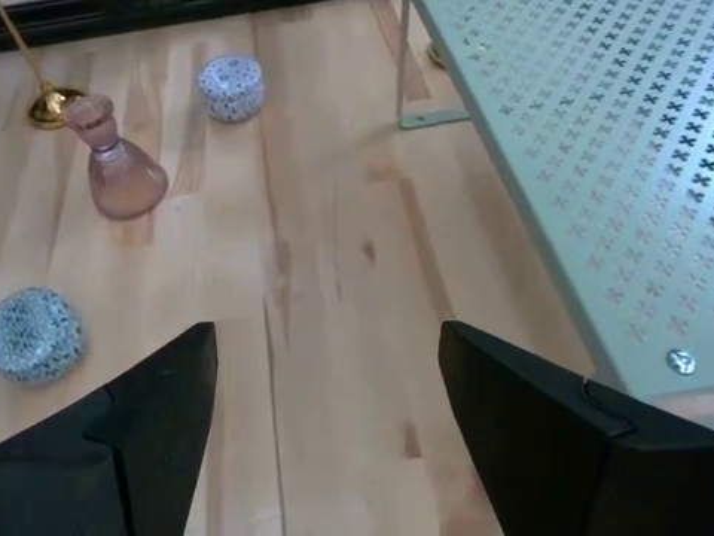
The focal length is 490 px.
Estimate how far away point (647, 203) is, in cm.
20.8
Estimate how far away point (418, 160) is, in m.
0.421
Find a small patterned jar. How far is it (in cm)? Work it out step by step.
Location: (231, 75)
Edge pixels: (231, 55), (231, 121)
Apparent span = 121 - 55 = 66 px
True span: about 6.2 cm
Depth = focal length * true span / apparent span = 490 * 6.2 / 66 = 46.0 cm
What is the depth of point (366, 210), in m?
0.396
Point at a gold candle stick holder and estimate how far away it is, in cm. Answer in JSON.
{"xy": [46, 112], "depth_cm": 50.6}
